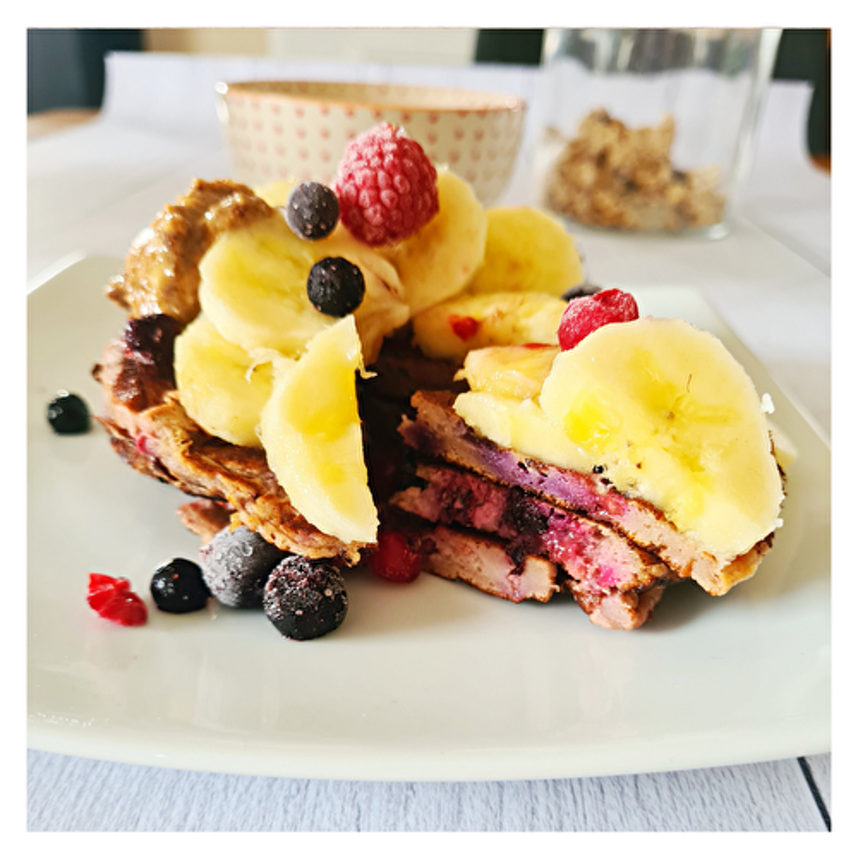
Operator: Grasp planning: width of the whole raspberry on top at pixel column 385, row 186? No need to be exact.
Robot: ~2 centimetres
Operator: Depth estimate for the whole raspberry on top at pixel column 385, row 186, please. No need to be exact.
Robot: ~26 centimetres
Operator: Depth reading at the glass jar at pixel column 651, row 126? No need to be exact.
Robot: ~45 centimetres
